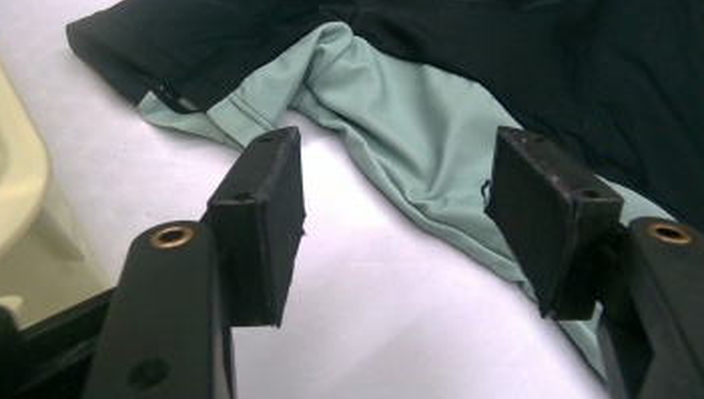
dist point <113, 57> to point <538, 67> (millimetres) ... 207
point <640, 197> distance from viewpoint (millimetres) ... 194
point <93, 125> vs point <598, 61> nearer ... point <93, 125>
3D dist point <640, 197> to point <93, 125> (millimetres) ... 247
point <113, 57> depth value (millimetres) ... 200
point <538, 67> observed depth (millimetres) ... 222
